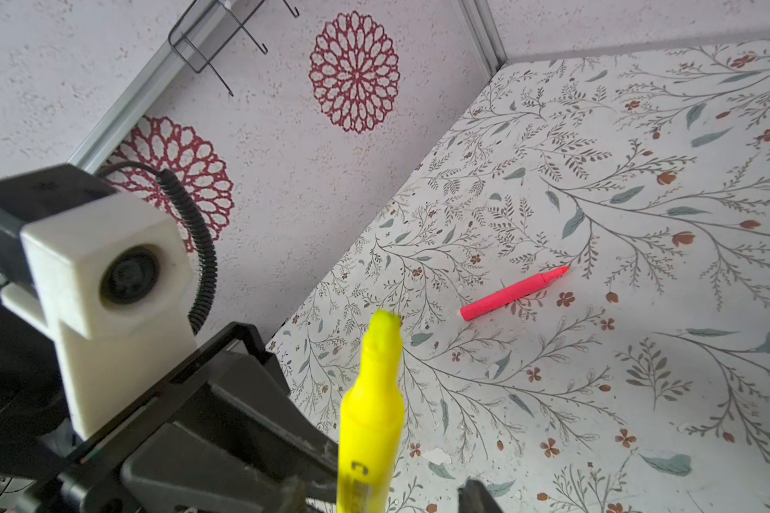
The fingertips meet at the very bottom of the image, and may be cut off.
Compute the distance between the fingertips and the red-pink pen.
0.322 meters.
